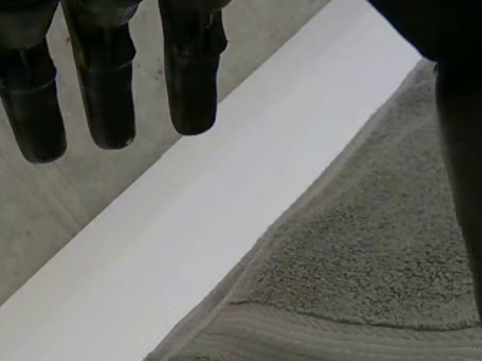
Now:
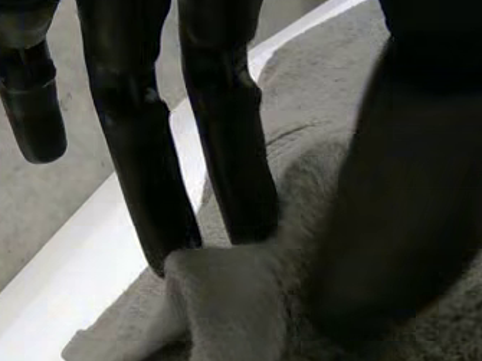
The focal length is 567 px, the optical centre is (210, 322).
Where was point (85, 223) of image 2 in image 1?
[258, 93]
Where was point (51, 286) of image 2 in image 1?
[231, 146]
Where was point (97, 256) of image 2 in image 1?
[278, 124]
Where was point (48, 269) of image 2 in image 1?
[223, 131]
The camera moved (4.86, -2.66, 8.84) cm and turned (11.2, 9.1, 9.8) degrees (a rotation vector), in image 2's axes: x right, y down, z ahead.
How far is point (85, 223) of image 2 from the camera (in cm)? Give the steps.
Match in image 1: (258, 93)
Lens distortion: small
Corrected for the turn = (258, 93) rotated by (-11.2, -9.1, -9.8) degrees = (139, 216)
Parallax in x = 139 − 85 = 54 px
Pixels from centre = 139 − 210 = -71 px
Depth = (focal length × move right − pixels from centre × move ahead) / parallax = (567 × 4.86 − (-71) × 8.84) / 54 = (2755.62 − (-627.64)) / 54 = 3383.26 / 54 = 62.7 cm
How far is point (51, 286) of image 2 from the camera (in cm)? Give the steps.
Match in image 1: (231, 146)
Lens distortion: small
Corrected for the turn = (231, 146) rotated by (-11.2, -9.1, -9.8) degrees = (122, 267)
Parallax in x = 122 − 51 = 71 px
Pixels from centre = 122 − 210 = -88 px
Depth = (focal length × move right − pixels from centre × move ahead) / parallax = (567 × 4.86 − (-88) × 8.84) / 71 = (2755.62 − (-777.92)) / 71 = 3533.54 / 71 = 49.8 cm
